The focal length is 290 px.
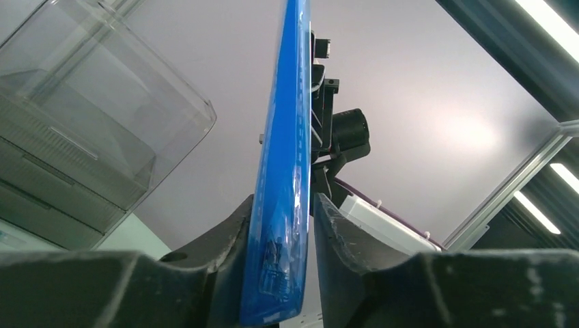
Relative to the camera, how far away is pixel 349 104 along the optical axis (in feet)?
2.434

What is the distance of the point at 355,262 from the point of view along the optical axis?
0.220 ft

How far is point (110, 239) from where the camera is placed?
22.49 inches

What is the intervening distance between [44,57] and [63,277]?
47.6 cm

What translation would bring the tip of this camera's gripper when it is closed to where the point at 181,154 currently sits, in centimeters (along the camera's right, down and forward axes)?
(-17.9, -3.6, 33.4)

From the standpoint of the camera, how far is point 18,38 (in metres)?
0.356

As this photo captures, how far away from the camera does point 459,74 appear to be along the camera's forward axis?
2.445 feet

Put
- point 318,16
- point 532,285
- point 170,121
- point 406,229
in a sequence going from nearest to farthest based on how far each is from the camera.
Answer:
point 532,285, point 406,229, point 170,121, point 318,16

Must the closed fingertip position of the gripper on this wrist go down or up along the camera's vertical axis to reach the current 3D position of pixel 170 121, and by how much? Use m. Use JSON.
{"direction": "up", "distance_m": 0.087}

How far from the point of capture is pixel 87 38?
0.392 meters

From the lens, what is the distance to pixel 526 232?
79.0 cm

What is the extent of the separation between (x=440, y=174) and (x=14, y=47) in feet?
2.742

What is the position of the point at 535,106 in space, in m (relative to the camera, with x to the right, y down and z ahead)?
(0.630, -0.150, 0.747)

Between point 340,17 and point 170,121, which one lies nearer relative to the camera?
point 170,121

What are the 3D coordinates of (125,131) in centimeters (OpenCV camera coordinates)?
(-24.9, -5.1, 44.1)

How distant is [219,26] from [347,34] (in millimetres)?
332

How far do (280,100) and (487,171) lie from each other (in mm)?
820

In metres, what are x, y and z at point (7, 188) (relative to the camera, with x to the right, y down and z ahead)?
(-0.394, 0.033, 0.405)

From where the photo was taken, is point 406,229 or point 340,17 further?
point 340,17

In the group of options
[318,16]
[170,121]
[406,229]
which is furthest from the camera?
[318,16]

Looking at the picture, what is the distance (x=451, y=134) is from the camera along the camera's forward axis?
0.745 meters

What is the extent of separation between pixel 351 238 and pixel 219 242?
0.128ft

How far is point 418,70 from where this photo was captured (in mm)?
744

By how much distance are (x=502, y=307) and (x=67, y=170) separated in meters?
0.525

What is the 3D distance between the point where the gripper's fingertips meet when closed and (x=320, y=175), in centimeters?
24.8

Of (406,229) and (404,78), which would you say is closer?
(406,229)

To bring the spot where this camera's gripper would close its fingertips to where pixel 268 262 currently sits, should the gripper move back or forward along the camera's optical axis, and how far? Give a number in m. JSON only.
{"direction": "back", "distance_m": 0.063}
